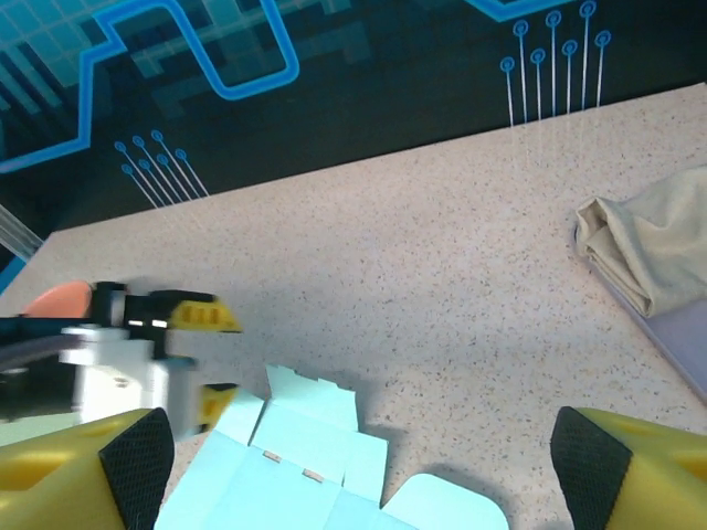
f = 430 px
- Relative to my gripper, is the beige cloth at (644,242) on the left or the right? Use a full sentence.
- For alignment with the beige cloth at (644,242), the direction of travel is right.
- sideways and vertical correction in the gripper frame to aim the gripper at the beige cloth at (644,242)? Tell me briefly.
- Go 24.5 centimetres right and 6.9 centimetres down.
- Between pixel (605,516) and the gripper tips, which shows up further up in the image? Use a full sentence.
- In the image, the gripper tips appear further up.
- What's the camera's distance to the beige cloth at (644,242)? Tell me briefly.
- The depth of the beige cloth at (644,242) is 36.6 centimetres.
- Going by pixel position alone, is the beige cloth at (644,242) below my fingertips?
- No.
